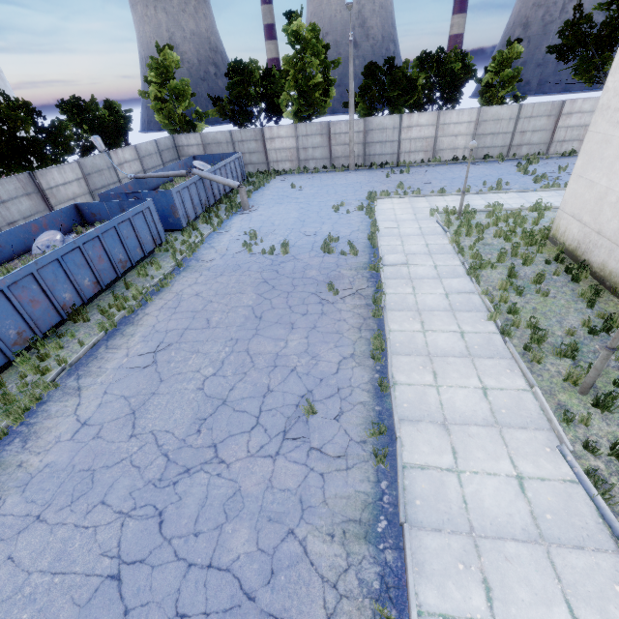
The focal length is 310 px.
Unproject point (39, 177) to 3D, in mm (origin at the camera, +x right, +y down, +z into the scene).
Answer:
(-14303, -6985, 16375)

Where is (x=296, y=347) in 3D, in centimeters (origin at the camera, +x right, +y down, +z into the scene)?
(-37, 108, 876)

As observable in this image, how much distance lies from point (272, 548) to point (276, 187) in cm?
2359

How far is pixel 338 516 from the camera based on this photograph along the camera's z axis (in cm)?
521

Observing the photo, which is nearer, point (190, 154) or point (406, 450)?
point (406, 450)

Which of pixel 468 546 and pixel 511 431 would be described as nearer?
pixel 468 546

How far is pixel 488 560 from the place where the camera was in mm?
4570

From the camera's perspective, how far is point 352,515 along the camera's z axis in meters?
5.20

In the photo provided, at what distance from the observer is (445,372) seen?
754 cm

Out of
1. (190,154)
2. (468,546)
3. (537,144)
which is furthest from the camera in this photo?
(190,154)

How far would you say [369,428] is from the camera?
648 centimetres

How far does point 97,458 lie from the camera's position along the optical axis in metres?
6.47

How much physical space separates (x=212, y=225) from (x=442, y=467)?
1566cm

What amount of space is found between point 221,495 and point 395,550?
306 cm

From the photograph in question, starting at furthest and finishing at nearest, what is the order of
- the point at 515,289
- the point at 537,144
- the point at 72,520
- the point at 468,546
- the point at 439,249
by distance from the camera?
1. the point at 537,144
2. the point at 439,249
3. the point at 515,289
4. the point at 72,520
5. the point at 468,546

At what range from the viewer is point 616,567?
4.38 metres

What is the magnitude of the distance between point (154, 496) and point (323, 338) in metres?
5.29

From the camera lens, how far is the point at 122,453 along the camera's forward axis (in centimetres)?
653

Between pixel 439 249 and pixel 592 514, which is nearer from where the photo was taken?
pixel 592 514

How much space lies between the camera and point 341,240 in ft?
47.8

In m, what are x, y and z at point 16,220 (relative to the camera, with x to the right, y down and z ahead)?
(-14.70, -4.49, 15.55)

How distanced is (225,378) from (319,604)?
493 centimetres

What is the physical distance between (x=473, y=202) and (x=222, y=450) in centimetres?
1788
